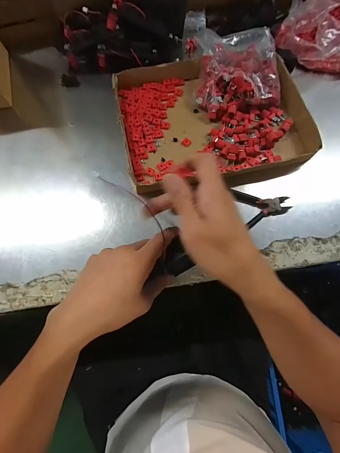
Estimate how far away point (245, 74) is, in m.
0.377
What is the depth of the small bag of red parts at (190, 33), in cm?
48.1
